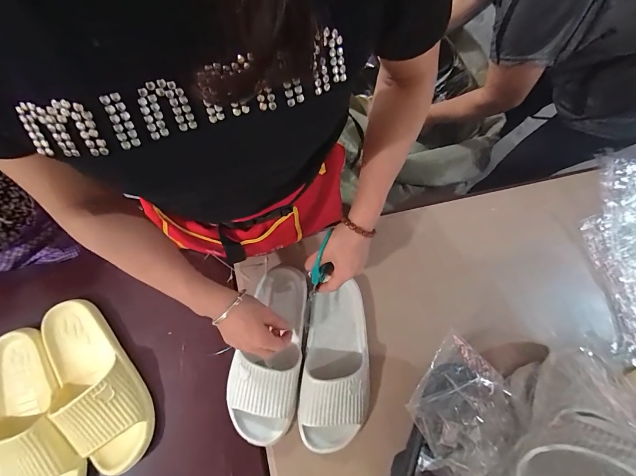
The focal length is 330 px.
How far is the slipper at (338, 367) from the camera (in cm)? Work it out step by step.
Edges: (346, 281), (327, 454)
Actual span across the view ≈ 26.0 cm
Span in the image = √((346 − 327)² + (454 − 281)²) = 174 px
Distance from the camera = focal length × actual span ÷ span in the image = 330 × 26.0 ÷ 174 = 49.3 cm
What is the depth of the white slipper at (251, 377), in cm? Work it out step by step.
Edges: (281, 265), (258, 446)
Actual span across the view ≈ 27.7 cm
Span in the image = √((281 − 258)² + (446 − 265)²) = 182 px
Distance from the camera = focal length × actual span ÷ span in the image = 330 × 27.7 ÷ 182 = 50.2 cm
